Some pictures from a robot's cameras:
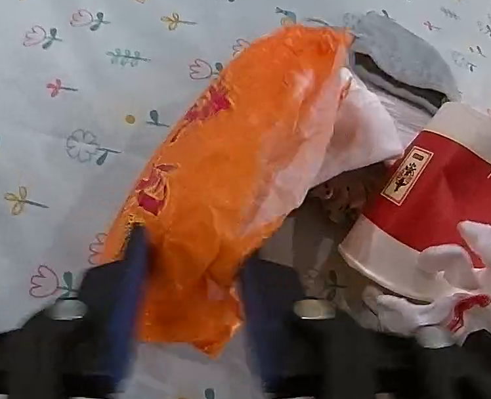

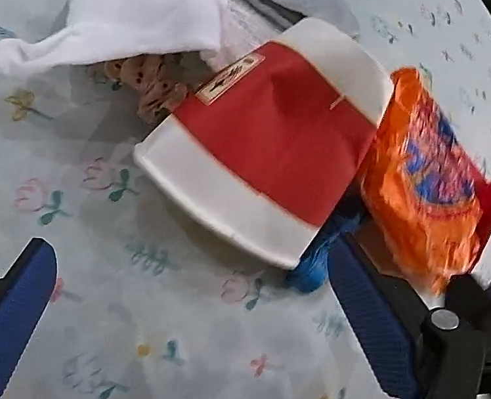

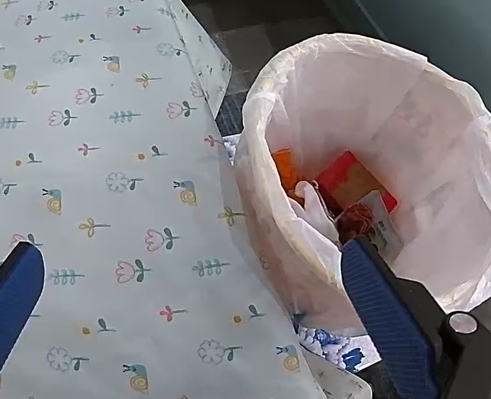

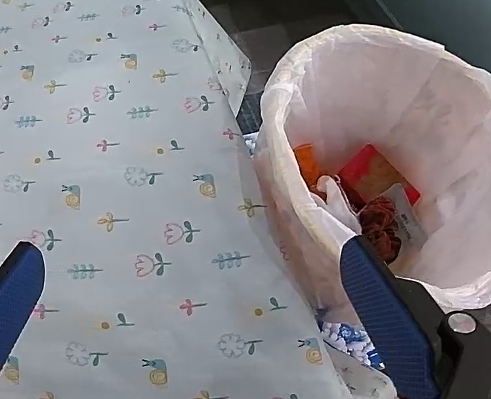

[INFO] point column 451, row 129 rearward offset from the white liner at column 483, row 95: 5.1 cm.
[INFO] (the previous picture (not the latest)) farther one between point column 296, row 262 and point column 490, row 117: Point column 490, row 117.
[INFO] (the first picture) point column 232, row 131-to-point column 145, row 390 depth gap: 3.8 cm.
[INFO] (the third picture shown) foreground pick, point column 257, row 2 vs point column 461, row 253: Point column 461, row 253.
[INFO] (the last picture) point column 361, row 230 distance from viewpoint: 38.5 cm.
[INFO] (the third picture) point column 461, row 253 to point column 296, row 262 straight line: 17.5 cm.
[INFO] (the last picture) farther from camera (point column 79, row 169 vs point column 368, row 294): Point column 79, row 169.
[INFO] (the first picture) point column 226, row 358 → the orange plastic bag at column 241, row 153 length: 9.9 cm.
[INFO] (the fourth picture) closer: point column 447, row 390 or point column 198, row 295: Point column 447, row 390.
